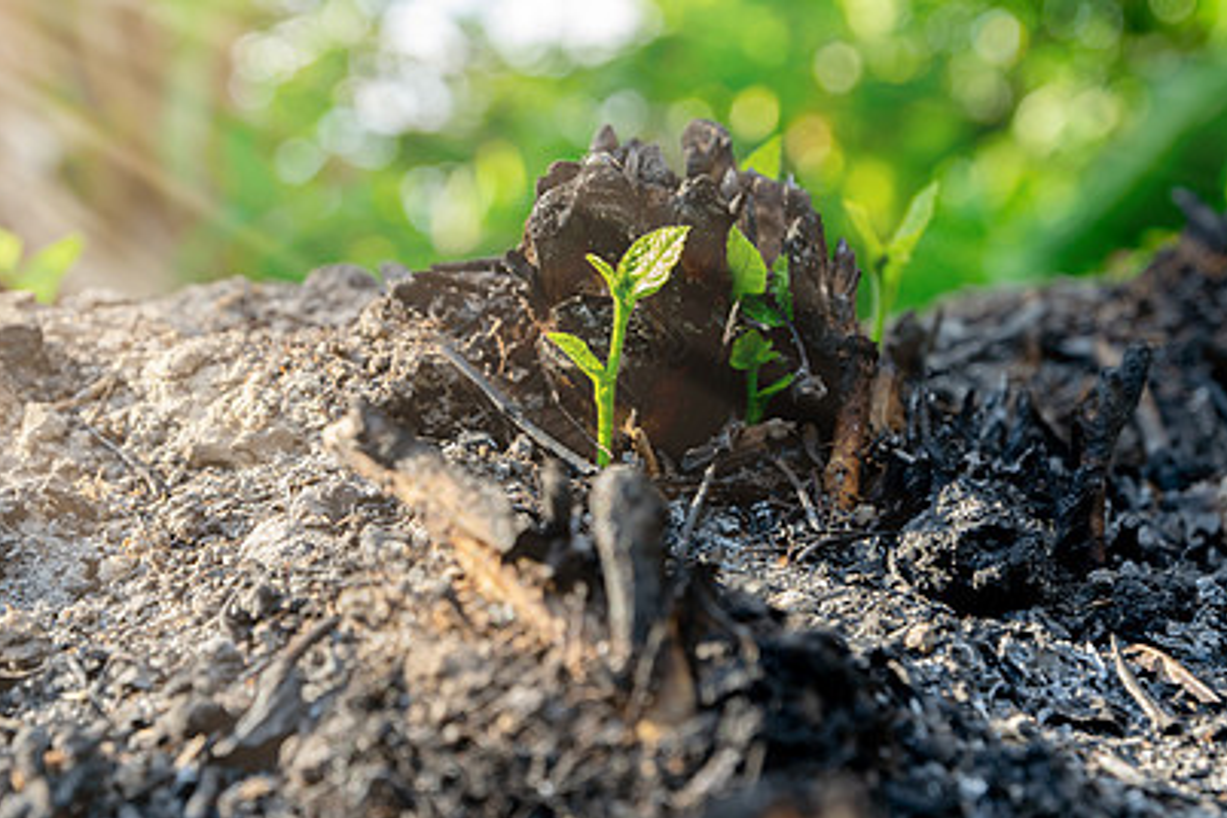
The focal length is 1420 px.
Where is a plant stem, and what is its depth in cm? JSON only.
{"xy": [611, 386], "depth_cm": 28.6}
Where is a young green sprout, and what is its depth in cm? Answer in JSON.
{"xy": [627, 297], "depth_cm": 28.3}
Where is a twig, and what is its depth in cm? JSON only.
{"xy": [514, 410], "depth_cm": 30.4}
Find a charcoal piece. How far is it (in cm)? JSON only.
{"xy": [697, 297], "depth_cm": 31.0}
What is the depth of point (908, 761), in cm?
22.8
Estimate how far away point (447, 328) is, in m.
0.332
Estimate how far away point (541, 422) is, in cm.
31.0
